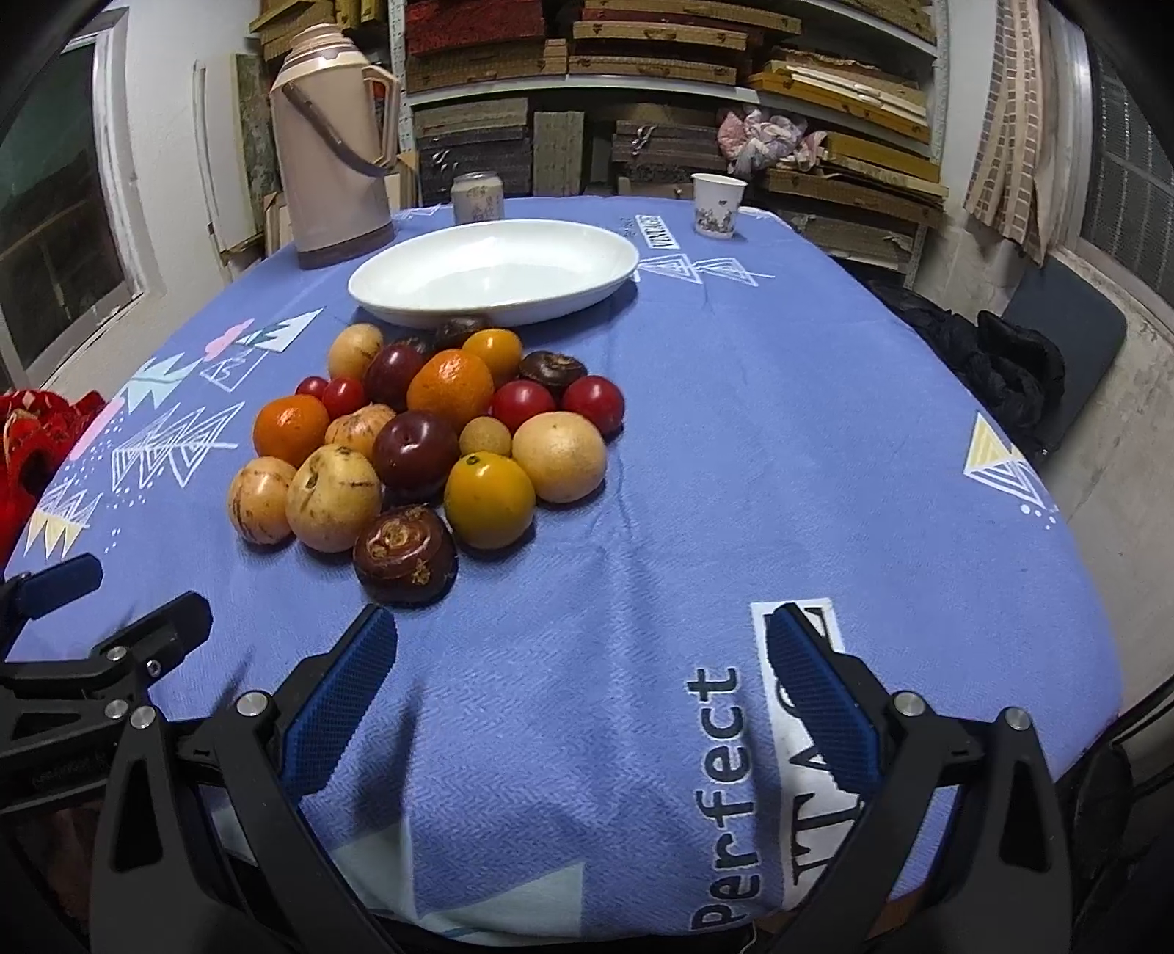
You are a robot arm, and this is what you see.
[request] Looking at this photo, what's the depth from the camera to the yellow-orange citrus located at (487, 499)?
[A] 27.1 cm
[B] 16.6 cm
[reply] [B] 16.6 cm
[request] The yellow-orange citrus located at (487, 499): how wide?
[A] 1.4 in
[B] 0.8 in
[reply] [A] 1.4 in
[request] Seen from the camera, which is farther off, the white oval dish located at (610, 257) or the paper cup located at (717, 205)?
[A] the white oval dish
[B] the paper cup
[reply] [B] the paper cup
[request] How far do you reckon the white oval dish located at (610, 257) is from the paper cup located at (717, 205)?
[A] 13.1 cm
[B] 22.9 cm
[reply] [B] 22.9 cm
